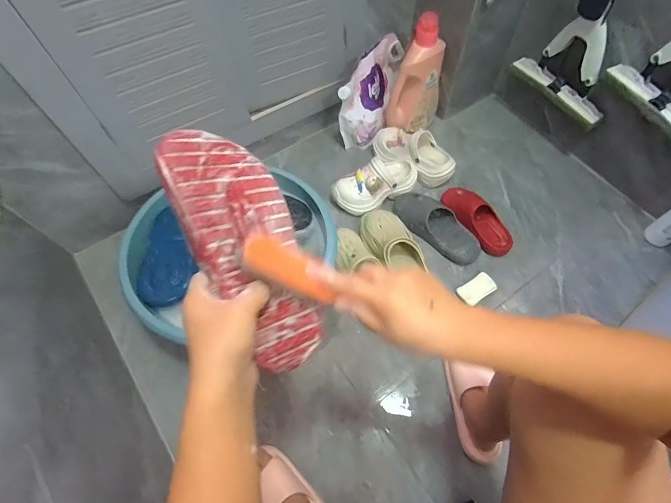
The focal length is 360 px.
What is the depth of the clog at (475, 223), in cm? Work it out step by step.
Edge pixels: (449, 188), (507, 254)
Physical size ~ 24.7 cm
Size in the image = sqrt((507 - 449)**2 + (254 - 188)**2) = 88 px
Depth = focal length * physical size / size in the image = 360 * 24.7 / 88 = 101.0 cm
